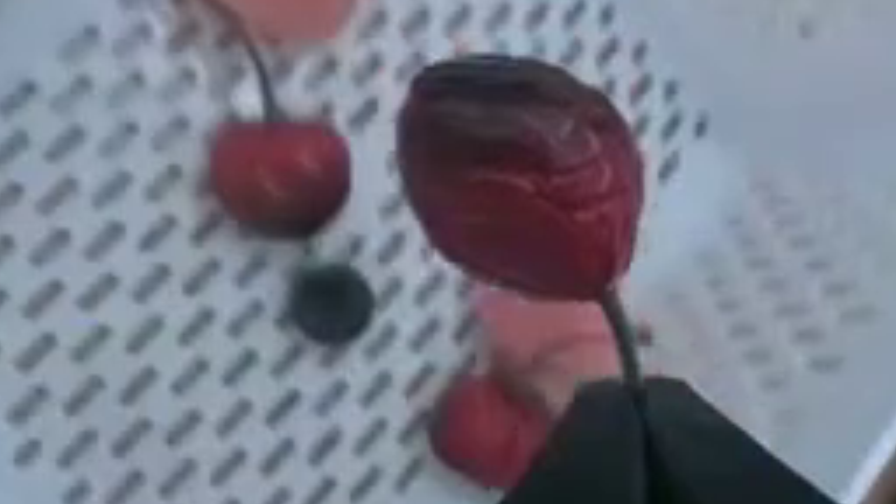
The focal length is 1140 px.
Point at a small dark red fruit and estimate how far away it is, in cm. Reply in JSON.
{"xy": [281, 173], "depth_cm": 20.7}
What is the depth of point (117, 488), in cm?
20.2
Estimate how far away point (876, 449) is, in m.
0.186
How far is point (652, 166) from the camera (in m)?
0.253
